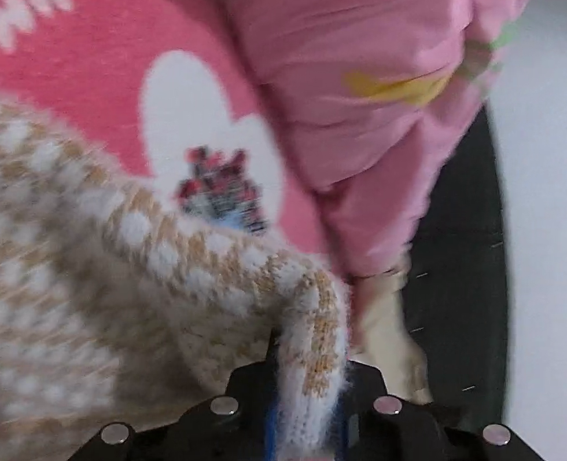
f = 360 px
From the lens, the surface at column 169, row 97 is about 8 inches away.
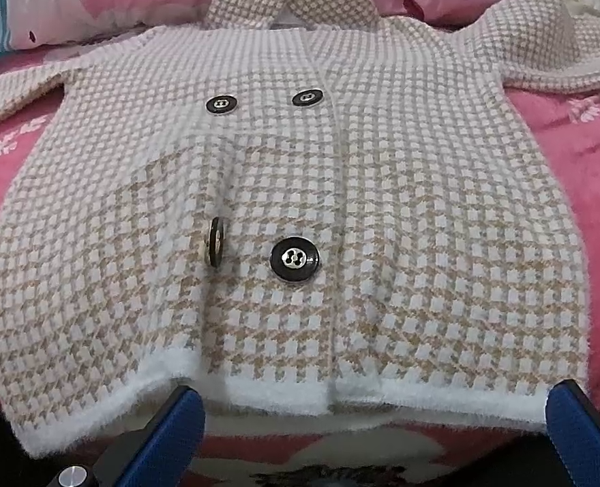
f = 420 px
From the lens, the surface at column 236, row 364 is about 8 inches away.
